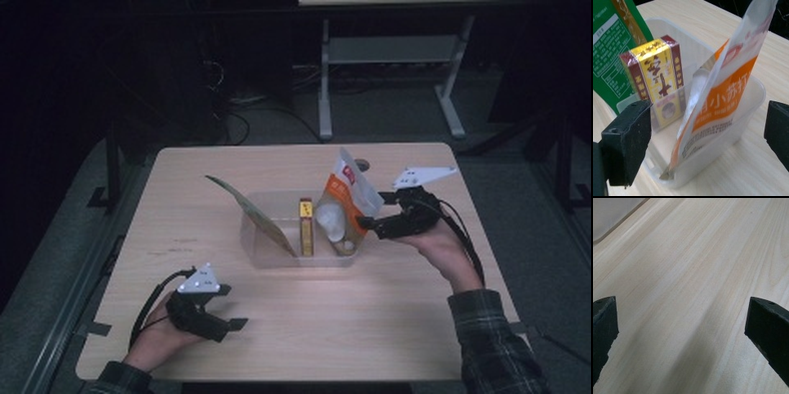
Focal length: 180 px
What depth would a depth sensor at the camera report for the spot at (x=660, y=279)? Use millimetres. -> 145 mm.
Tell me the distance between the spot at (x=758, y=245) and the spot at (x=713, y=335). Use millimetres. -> 106 mm.
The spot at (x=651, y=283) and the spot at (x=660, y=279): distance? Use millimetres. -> 8 mm.
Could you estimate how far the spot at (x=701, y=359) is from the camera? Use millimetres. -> 124 mm.
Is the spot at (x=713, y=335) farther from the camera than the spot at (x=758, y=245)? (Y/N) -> N.
